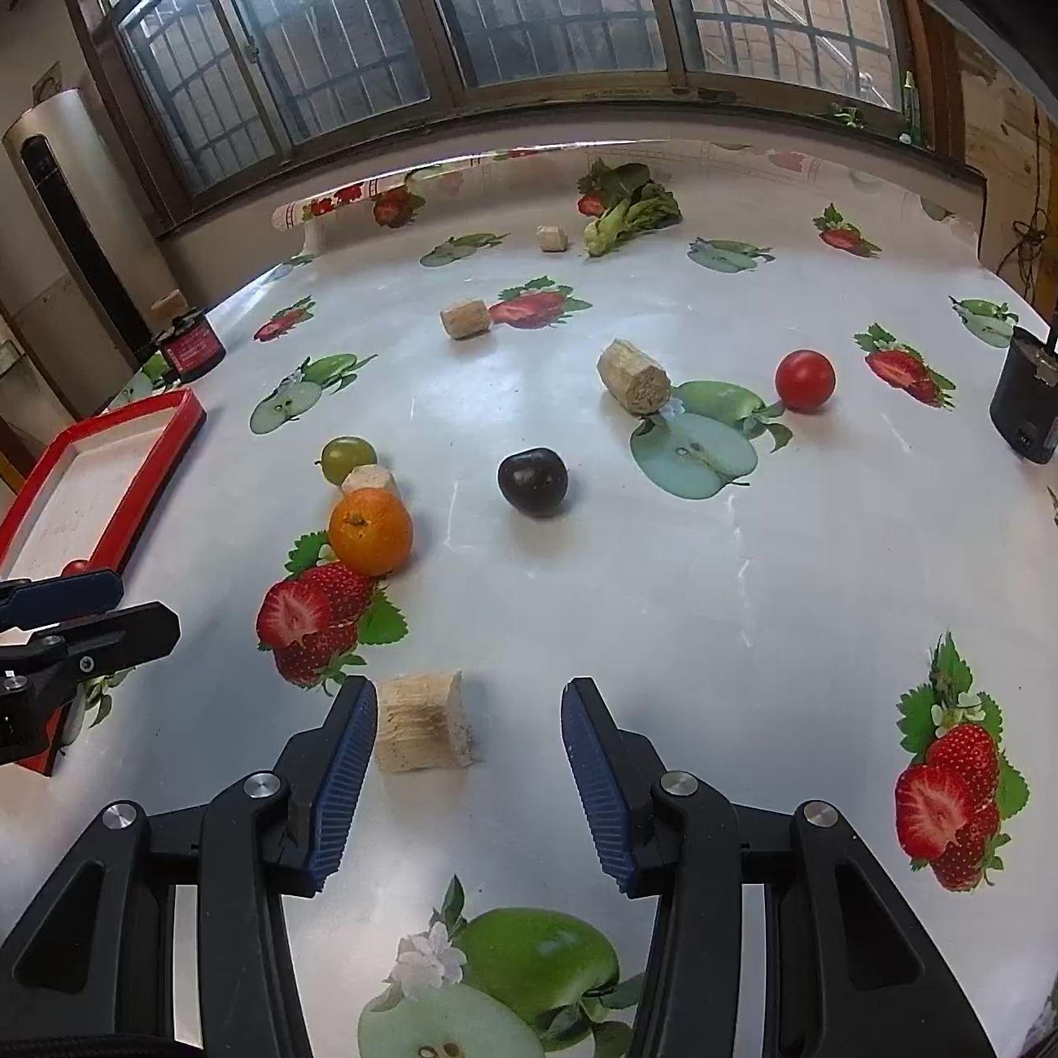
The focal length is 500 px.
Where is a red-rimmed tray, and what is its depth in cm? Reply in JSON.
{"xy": [88, 497], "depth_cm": 33.3}
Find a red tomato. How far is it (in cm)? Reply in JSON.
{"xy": [802, 380], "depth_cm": 19.4}
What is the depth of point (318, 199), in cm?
47.6
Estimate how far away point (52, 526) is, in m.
0.327
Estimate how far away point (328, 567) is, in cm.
22.3
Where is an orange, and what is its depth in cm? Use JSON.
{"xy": [369, 531], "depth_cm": 19.2}
